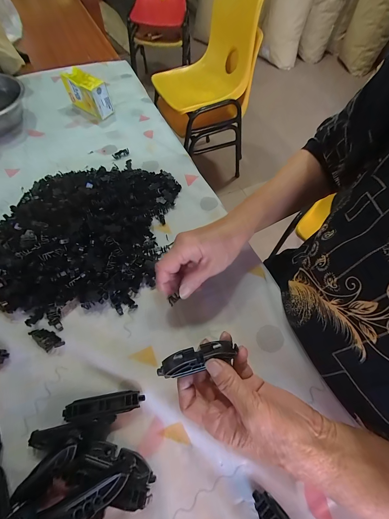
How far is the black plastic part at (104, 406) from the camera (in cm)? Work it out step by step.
Edges: (62, 414), (145, 398)
Real size ≈ 9.1 cm
Apparent size = √((145 − 62)² + (414 − 398)²) = 85 px
Focal length ≈ 230 px
Distance = focal length × real size ÷ apparent size = 230 × 9.1 ÷ 85 = 24.6 cm
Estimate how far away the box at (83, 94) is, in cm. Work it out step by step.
Edges: (76, 67), (101, 120)
Real size ≈ 13.4 cm
Apparent size = √((101 − 76)² + (120 − 67)²) = 59 px
Distance = focal length × real size ÷ apparent size = 230 × 13.4 ÷ 59 = 52.2 cm
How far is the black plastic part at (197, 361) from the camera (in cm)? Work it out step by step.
Edges: (156, 370), (238, 348)
Real size ≈ 8.6 cm
Apparent size = √((238 − 156)² + (370 − 348)²) = 85 px
Distance = focal length × real size ÷ apparent size = 230 × 8.6 ÷ 85 = 23.3 cm
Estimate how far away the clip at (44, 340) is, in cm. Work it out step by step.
Edges: (28, 333), (64, 344)
Real size ≈ 4.6 cm
Apparent size = √((64 − 28)² + (344 − 333)²) = 38 px
Distance = focal length × real size ÷ apparent size = 230 × 4.6 ÷ 38 = 27.8 cm
